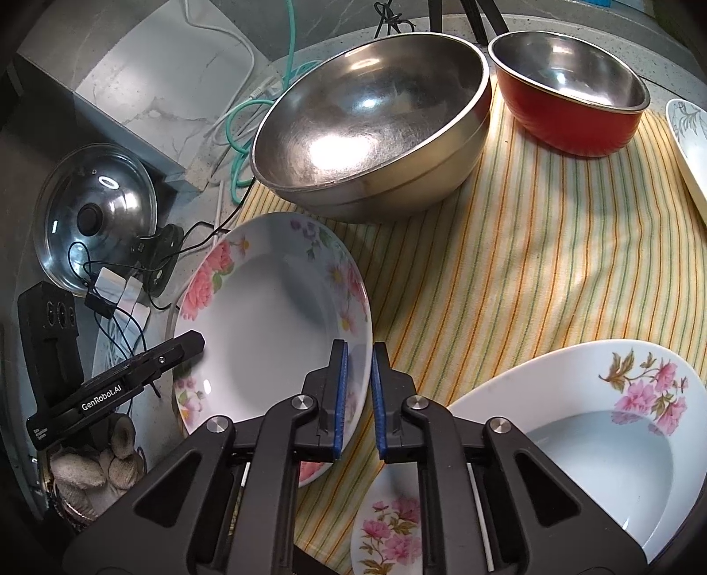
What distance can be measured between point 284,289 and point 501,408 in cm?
15.0

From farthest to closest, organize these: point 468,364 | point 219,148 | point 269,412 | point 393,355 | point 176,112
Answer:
1. point 219,148
2. point 176,112
3. point 393,355
4. point 468,364
5. point 269,412

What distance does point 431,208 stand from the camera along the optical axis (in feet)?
0.514

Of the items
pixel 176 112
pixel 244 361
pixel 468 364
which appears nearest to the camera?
pixel 468 364

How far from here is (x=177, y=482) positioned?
46 mm

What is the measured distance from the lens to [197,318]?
200 mm

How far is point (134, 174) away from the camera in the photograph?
1.284ft

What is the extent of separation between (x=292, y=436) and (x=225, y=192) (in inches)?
15.25

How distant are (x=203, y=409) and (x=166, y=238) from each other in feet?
1.182

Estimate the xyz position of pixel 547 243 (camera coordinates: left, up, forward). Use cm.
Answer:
(-10.3, 2.3, 11.7)

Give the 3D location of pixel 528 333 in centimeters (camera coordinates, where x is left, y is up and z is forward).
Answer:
(-8.5, -2.3, 11.2)

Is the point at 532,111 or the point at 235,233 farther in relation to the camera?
the point at 235,233

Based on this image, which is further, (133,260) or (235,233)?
(133,260)

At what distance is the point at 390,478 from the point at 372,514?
2.4 centimetres

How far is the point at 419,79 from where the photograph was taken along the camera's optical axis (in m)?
0.137

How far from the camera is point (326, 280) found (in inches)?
6.09

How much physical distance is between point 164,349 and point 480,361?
0.678 feet

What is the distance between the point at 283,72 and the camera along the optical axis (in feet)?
1.379

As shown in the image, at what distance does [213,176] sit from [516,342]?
1.606ft

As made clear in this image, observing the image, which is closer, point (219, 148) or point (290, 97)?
point (290, 97)

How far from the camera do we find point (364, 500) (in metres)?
0.100

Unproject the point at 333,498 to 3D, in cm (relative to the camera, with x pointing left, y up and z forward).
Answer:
(1.3, -13.1, 13.2)

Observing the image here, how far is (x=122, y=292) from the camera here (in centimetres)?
34.2
